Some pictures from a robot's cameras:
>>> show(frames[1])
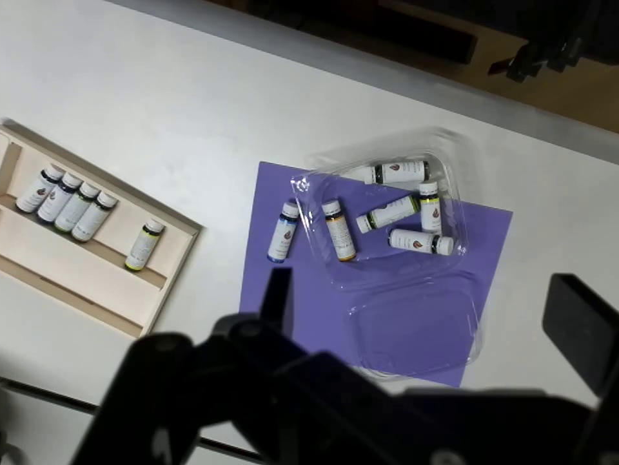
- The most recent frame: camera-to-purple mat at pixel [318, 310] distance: 0.65 m
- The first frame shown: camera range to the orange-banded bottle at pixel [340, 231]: 0.59 m
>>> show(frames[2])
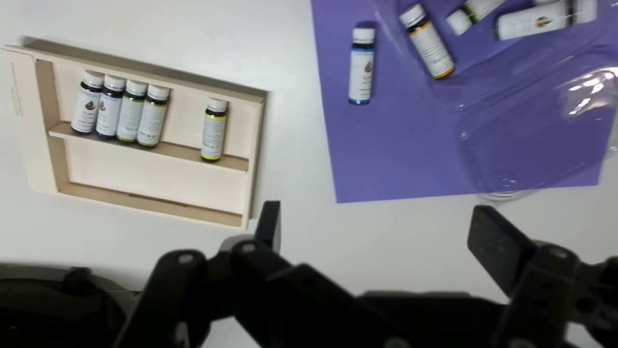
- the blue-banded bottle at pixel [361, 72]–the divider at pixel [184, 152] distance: 0.24 m
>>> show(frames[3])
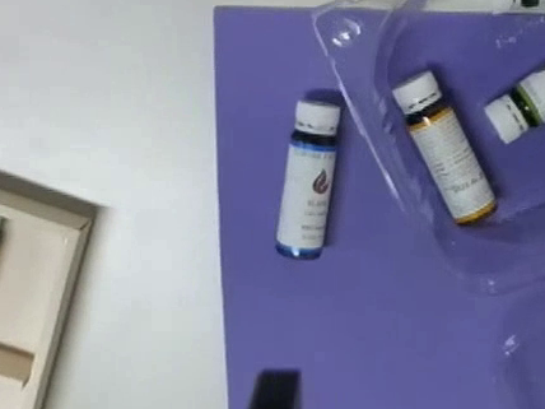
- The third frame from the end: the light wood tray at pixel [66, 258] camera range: 0.67 m
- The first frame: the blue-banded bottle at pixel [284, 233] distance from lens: 0.60 m
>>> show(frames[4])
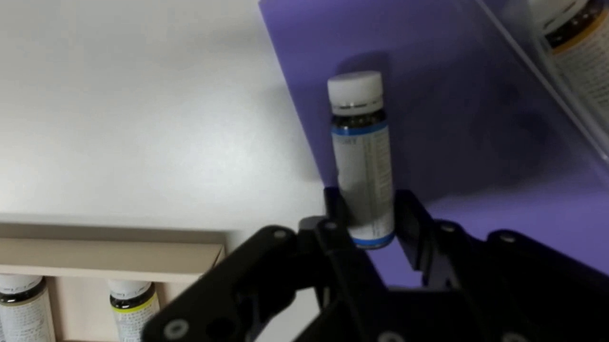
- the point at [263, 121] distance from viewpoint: 0.17 m
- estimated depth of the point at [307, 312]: 0.21 m
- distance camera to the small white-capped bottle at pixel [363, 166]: 0.15 m
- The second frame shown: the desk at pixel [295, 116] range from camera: 0.43 m
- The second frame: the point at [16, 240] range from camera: 0.54 m
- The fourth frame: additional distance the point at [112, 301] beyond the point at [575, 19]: 0.07 m
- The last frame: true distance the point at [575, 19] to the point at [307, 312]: 0.19 m
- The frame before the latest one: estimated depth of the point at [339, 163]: 0.49 m
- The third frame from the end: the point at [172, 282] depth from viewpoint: 0.10 m
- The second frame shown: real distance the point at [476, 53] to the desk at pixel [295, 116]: 0.21 m
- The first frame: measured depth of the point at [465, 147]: 0.57 m
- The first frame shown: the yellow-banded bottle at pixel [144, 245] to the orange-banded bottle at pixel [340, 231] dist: 0.25 m
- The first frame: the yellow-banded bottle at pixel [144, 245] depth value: 0.63 m
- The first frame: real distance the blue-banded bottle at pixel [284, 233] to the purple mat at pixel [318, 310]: 0.12 m
